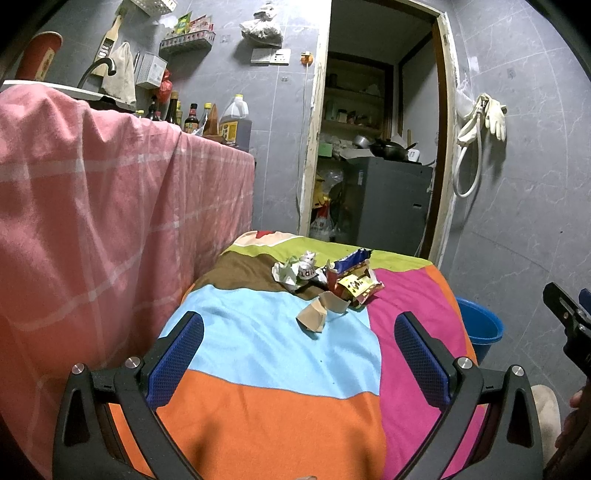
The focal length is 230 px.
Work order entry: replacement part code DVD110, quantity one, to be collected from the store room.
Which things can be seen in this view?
There are wrappers, a multicoloured cloth, a pink checked cloth, bottles, a wall basket, white gloves, a hose, a blue bucket and a doorway.
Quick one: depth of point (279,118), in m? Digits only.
0.827
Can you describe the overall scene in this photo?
A room with grey tiled walls has a surface covered by a colourful patchwork cloth, with a small pile of crumpled wrappers on it. To the left, a pink checked cloth hangs over a raised surface with bottles along it, and an open doorway behind leads to a storage area. Dark gripper jaws with blue pads reach in from the lower edge.
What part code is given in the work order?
The code is DVD110.
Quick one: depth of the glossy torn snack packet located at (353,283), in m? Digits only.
0.314
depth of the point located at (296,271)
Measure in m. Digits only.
0.315
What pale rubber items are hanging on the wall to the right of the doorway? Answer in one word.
Gloves
